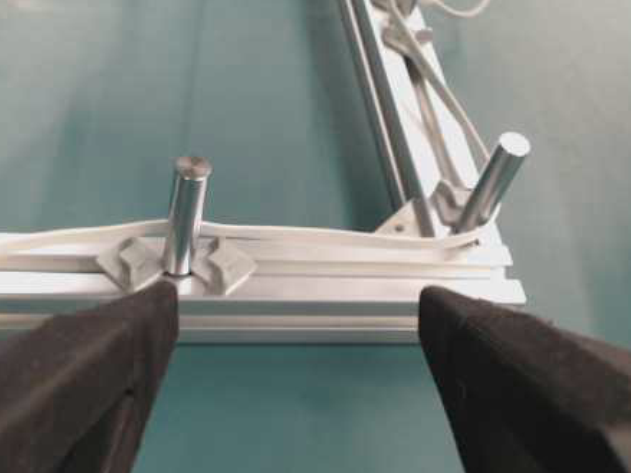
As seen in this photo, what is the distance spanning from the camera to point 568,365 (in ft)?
0.366

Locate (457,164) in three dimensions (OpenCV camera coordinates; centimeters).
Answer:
(6.4, -3.2, 41.6)

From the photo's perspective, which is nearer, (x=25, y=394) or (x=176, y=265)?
(x=25, y=394)

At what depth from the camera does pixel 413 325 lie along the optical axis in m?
0.371

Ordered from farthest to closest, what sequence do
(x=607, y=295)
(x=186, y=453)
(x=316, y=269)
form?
(x=607, y=295) > (x=316, y=269) > (x=186, y=453)

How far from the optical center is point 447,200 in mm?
398

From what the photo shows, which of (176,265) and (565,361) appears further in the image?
(176,265)

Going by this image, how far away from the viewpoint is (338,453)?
338 mm

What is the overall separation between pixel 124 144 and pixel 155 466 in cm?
16.4

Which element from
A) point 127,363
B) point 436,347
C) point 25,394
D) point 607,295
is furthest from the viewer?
point 607,295

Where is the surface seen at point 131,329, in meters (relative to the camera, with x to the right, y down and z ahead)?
(-0.027, 0.014, 0.132)

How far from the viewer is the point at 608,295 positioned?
1.396 feet

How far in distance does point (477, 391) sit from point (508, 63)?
0.422 m

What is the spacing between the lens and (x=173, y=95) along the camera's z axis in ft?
1.480

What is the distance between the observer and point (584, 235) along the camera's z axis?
450mm

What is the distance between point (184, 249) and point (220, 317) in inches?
1.25

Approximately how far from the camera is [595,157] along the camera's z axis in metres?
0.492

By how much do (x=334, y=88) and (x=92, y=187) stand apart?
0.147 m

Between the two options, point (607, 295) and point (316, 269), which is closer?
point (316, 269)

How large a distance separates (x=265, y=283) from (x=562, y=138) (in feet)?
0.726

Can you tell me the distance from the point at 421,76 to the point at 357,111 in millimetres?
37

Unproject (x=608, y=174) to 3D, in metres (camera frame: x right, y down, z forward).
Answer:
(0.152, -0.032, 0.485)

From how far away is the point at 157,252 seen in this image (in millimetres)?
343
